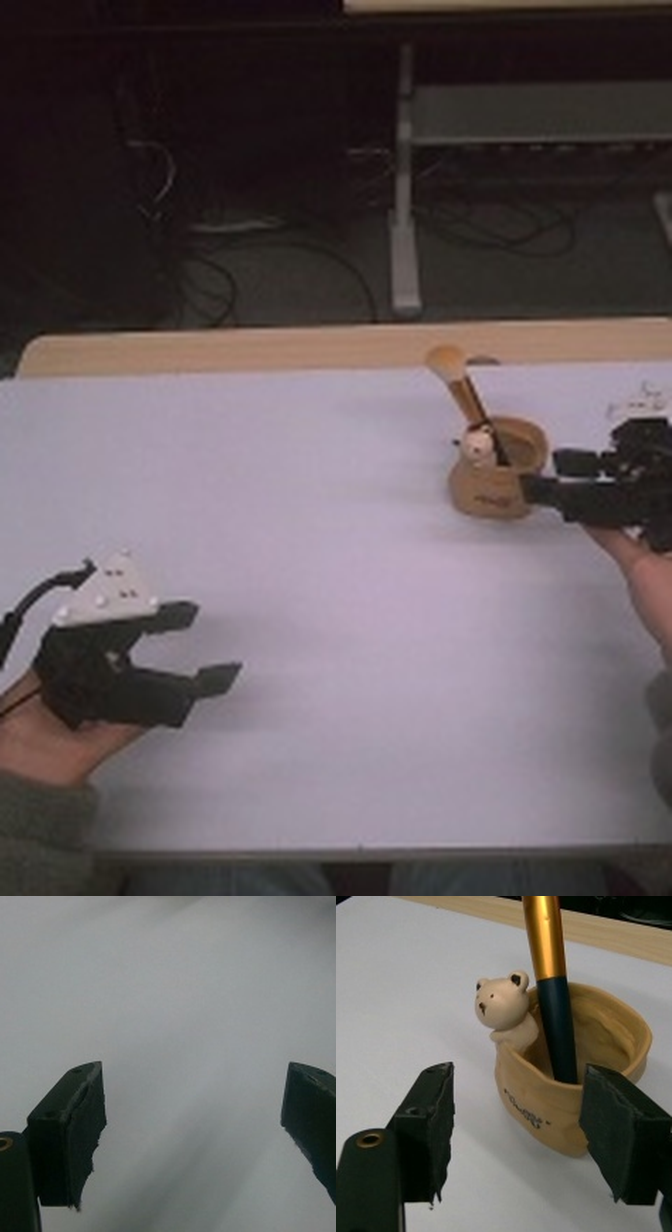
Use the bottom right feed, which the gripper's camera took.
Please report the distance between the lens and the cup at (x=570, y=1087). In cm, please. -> 13.7
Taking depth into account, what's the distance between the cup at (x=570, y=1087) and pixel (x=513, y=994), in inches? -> 1.9
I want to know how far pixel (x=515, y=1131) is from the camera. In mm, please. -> 209
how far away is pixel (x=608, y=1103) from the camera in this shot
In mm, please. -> 84
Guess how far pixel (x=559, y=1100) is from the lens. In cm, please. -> 14.7
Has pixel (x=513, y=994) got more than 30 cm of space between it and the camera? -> No
